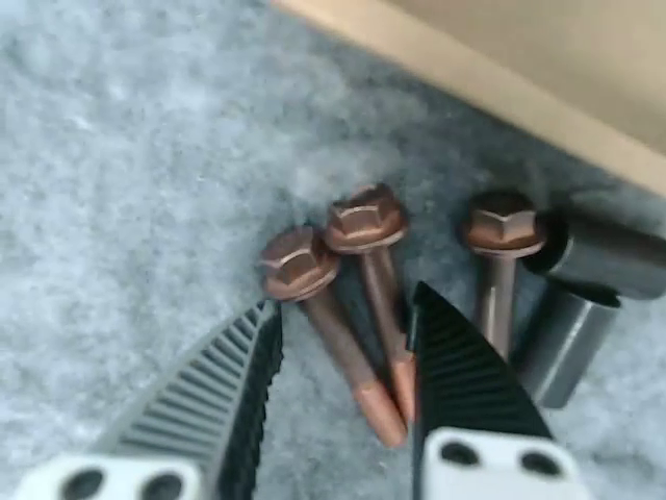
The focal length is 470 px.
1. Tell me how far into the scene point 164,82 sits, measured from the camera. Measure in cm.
Point 164,82 sits about 9.8 centimetres away.
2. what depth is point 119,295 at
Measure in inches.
I'd estimate 4.5 inches.
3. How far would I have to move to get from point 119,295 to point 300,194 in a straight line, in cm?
Straight line: 5.0 centimetres.
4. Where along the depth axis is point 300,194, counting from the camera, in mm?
That's 109 millimetres.
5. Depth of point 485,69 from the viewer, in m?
I'd say 0.064 metres.
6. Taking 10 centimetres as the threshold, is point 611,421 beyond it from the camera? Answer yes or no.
yes
